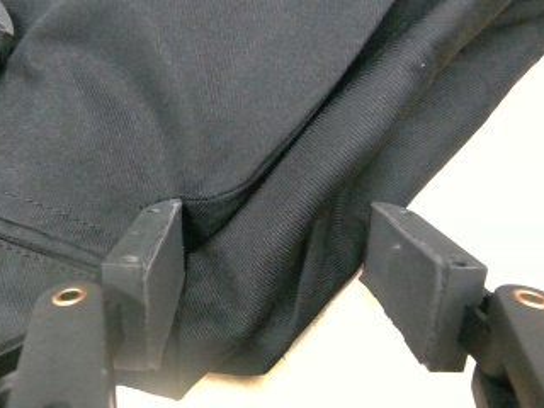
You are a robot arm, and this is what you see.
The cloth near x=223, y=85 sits ten centimetres from the camera.
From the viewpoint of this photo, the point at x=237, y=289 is nine centimetres away.
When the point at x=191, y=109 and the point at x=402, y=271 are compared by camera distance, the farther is the point at x=191, y=109.
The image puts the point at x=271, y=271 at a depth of nine centimetres.
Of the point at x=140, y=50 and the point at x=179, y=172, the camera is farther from the point at x=140, y=50.
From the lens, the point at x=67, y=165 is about eleven centimetres away.
